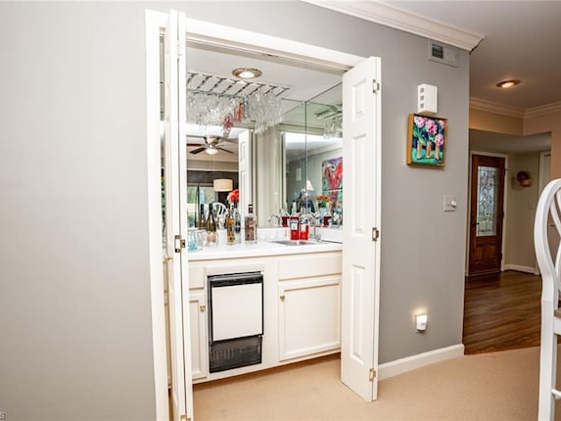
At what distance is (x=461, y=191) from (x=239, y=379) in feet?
7.04

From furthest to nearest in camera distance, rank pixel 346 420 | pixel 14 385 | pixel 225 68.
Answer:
pixel 225 68
pixel 346 420
pixel 14 385

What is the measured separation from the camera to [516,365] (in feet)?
8.27

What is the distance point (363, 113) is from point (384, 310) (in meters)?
1.33

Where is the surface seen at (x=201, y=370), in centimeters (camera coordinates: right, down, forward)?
(-49, 99, 211)

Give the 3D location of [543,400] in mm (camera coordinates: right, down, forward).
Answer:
(1141, 825, 1489)

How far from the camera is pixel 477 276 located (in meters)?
5.74

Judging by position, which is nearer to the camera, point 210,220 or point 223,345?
point 223,345

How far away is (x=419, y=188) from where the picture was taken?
245 cm

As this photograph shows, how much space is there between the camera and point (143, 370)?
1680 millimetres

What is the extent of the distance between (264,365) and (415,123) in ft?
6.39

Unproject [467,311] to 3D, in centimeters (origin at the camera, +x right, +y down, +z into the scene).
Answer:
(209, 114, 384)

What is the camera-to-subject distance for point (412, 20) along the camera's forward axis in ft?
7.52

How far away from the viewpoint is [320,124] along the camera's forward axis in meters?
3.42

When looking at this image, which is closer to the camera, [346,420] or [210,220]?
[346,420]

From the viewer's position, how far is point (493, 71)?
328 centimetres

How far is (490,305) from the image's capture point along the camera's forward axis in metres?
4.07

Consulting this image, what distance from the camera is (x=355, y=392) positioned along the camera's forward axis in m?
2.13

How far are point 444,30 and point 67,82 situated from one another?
7.91 feet

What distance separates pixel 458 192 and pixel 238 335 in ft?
6.37

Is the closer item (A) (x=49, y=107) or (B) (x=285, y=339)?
(A) (x=49, y=107)

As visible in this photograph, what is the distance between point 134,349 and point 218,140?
1.90m

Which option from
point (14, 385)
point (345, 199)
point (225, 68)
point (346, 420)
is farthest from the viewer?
point (225, 68)
